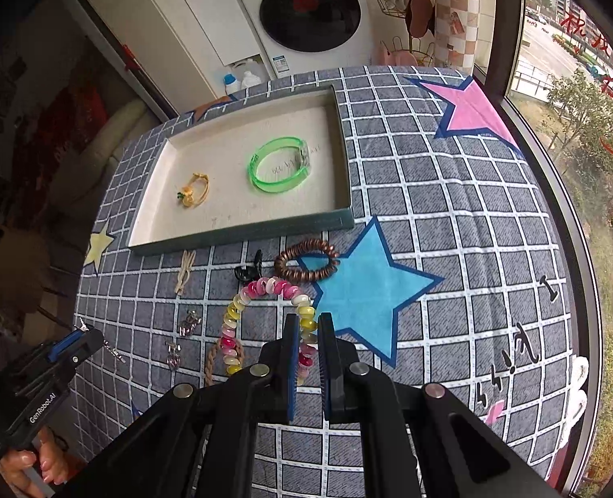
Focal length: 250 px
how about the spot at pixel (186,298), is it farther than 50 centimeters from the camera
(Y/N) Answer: N
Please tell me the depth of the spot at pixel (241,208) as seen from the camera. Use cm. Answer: Around 27.8 centimeters
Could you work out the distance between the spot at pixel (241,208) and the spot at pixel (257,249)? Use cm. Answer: Around 5.7 centimeters
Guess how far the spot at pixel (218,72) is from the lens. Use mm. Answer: Around 1056 millimeters
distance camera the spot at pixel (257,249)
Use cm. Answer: Around 25.6 centimeters
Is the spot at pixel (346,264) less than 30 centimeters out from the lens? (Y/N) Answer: Y
